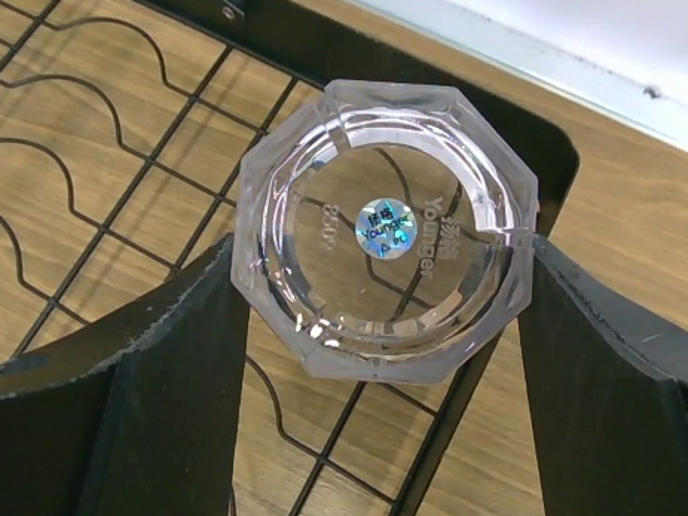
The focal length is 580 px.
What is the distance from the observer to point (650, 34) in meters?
0.239

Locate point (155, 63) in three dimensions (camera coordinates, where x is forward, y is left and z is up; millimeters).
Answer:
(297, 93, 97)

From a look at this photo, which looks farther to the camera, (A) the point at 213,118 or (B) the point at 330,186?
(A) the point at 213,118

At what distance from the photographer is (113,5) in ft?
1.005

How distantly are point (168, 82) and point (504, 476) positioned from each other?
24.3 centimetres

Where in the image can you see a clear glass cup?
[381,244]

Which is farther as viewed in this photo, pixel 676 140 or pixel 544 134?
pixel 676 140

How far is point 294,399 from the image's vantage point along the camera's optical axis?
244 mm

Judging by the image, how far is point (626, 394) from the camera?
77 millimetres

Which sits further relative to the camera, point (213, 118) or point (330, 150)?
point (213, 118)

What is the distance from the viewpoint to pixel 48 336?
0.260 m

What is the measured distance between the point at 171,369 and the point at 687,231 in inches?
9.74

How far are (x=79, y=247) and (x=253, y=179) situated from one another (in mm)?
182

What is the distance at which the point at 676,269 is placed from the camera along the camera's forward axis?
25.1 cm

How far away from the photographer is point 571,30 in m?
0.259

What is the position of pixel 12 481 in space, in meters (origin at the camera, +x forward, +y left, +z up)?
(0.058, 0.032, -0.022)

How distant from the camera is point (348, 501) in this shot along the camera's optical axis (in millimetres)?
229
